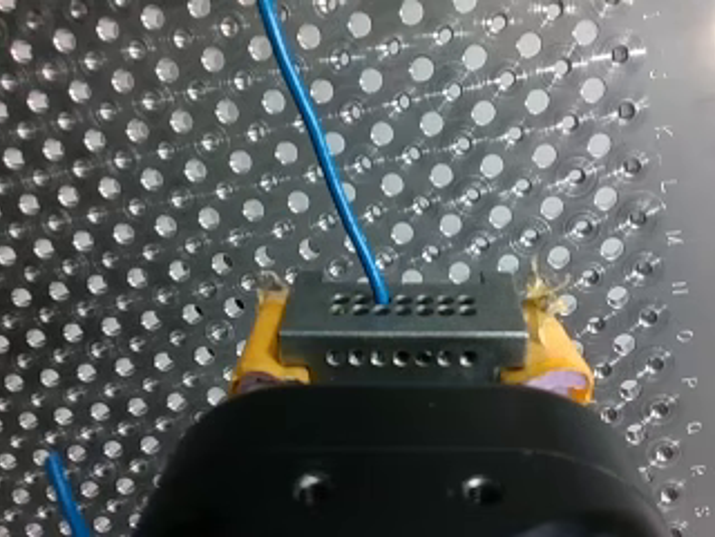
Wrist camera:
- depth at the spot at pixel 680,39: 24 centimeters.
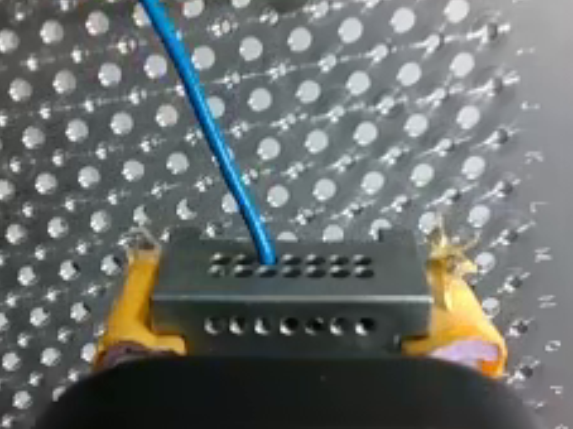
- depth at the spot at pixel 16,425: 37 centimeters.
